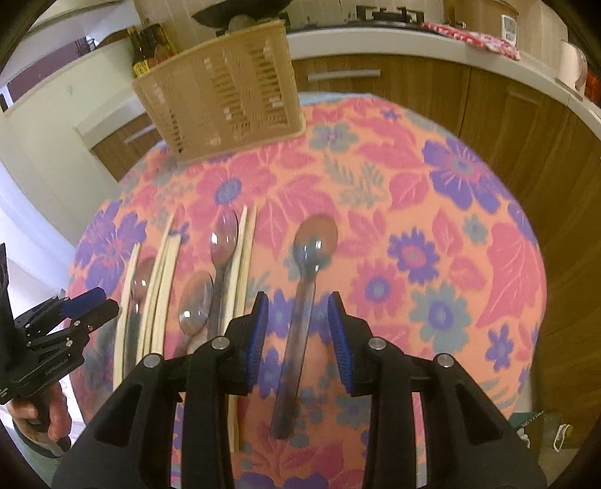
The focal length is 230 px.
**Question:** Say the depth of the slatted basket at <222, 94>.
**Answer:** roughly 20.0 centimeters

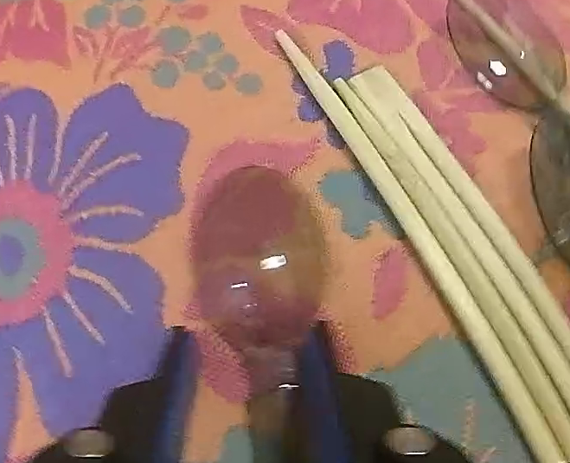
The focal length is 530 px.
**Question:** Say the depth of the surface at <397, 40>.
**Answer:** roughly 17.4 centimeters

